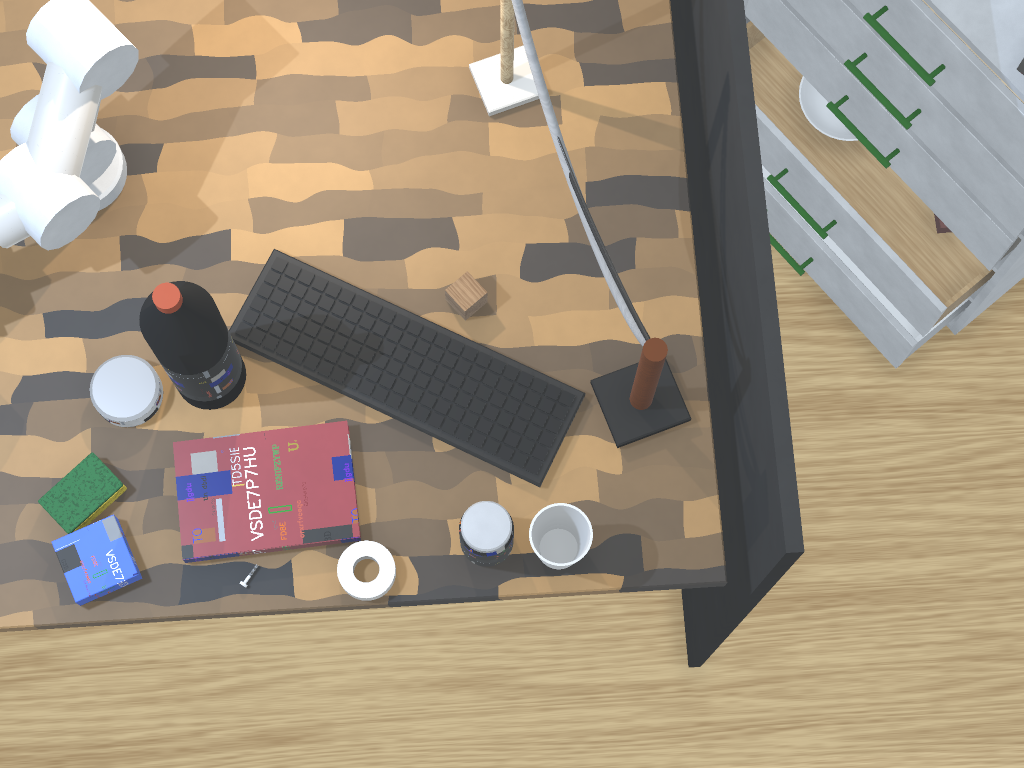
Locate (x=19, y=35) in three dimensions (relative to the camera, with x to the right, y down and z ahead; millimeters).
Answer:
(-646, -457, 2352)

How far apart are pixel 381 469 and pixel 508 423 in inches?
6.52

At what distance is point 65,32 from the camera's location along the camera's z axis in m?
2.024

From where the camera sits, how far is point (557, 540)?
7.121ft

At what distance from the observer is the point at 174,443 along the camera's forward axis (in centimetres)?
218.2

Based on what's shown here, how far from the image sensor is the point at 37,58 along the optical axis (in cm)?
234.3

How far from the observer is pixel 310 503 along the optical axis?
2163 mm

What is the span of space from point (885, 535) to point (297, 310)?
1214mm

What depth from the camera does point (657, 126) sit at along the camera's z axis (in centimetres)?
232.3

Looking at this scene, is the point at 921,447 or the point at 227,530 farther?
the point at 921,447

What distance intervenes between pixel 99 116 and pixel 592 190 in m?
0.645

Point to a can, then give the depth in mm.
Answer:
[126, 391], 2185 mm

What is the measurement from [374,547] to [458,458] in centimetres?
15.3

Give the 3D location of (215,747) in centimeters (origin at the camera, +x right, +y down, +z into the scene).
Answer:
(-47.7, 58.5, 288.5)

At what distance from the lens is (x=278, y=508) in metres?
2.161

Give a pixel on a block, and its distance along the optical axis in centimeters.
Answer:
(466,295), 221.9 centimeters

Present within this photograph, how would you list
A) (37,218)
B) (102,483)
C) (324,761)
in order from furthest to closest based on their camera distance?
1. (324,761)
2. (102,483)
3. (37,218)

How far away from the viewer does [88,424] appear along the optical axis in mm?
2210

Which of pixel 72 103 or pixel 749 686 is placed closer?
pixel 72 103
